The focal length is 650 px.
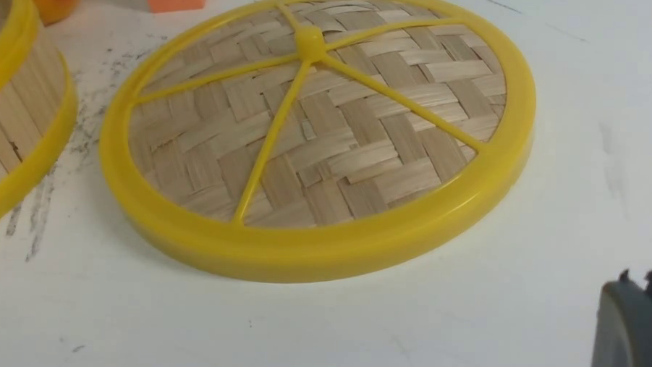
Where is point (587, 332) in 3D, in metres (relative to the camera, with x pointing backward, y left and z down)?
(-0.244, -0.099, 0.056)

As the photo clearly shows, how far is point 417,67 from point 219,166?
112 mm

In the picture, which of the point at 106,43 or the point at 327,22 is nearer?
the point at 327,22

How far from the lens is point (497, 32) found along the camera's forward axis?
0.36 meters

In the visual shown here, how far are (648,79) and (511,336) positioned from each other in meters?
0.18

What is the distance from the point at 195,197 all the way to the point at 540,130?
0.17 meters

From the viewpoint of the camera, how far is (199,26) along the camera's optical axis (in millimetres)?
415

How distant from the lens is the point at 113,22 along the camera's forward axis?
471 millimetres

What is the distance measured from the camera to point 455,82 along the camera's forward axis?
12.81 inches

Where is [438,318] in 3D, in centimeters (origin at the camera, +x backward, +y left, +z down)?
(-26.0, -4.5, 5.3)

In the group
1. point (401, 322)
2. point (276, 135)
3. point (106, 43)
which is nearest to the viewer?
point (401, 322)

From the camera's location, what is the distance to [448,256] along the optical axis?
11.04 inches

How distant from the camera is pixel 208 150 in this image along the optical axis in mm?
317

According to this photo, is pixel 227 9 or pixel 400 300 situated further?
pixel 227 9

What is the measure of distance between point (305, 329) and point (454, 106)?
12.8cm

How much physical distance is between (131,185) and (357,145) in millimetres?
107

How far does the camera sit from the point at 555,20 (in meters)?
0.40

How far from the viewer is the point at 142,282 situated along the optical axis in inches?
11.71

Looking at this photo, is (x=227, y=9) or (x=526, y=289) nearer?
(x=526, y=289)

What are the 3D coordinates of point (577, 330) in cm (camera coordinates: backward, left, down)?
(-24.6, -9.5, 5.6)

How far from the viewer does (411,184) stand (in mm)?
283

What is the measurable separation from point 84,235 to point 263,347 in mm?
116

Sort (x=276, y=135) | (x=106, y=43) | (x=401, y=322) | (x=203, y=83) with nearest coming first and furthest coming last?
(x=401, y=322)
(x=276, y=135)
(x=203, y=83)
(x=106, y=43)
